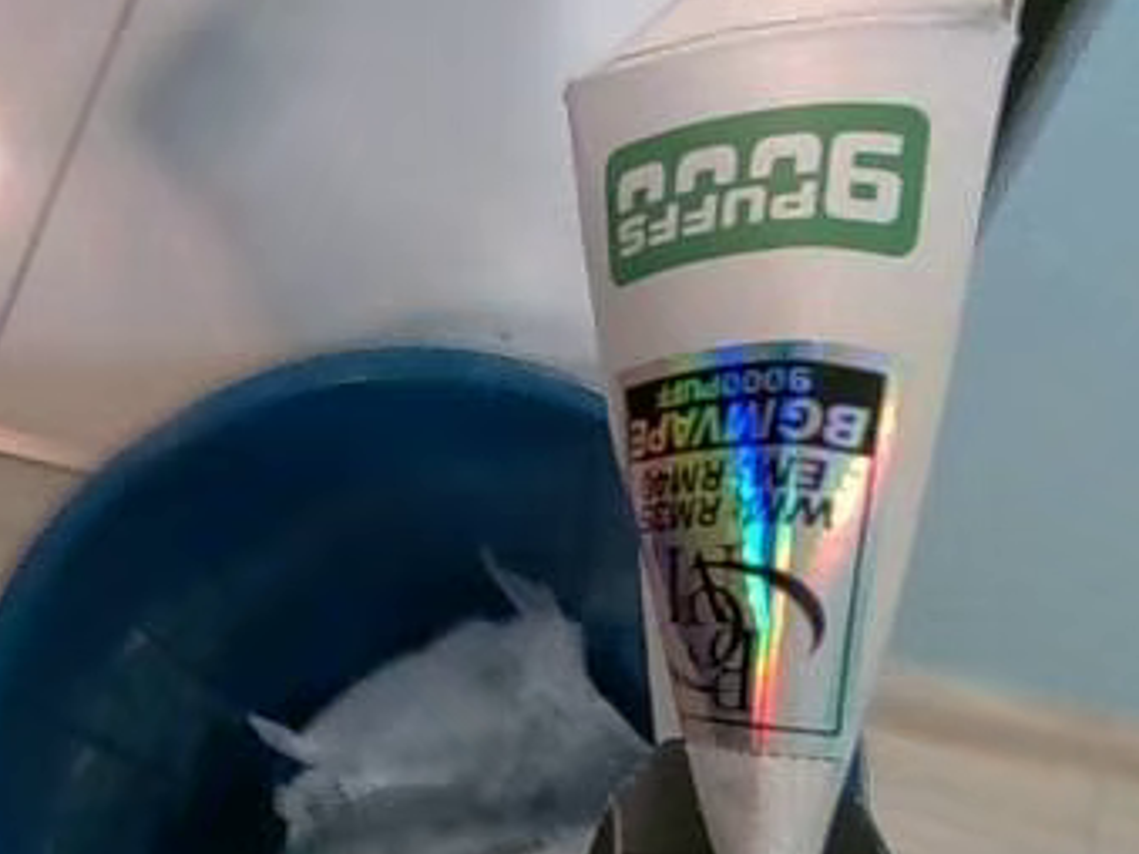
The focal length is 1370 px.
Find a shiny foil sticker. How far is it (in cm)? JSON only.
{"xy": [754, 445], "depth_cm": 7.2}
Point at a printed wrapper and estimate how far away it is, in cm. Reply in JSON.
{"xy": [784, 142], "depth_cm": 7.1}
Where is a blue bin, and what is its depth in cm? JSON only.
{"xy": [119, 774], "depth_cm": 52.2}
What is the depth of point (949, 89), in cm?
7.1
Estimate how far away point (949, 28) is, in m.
0.07
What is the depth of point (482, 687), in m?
0.63
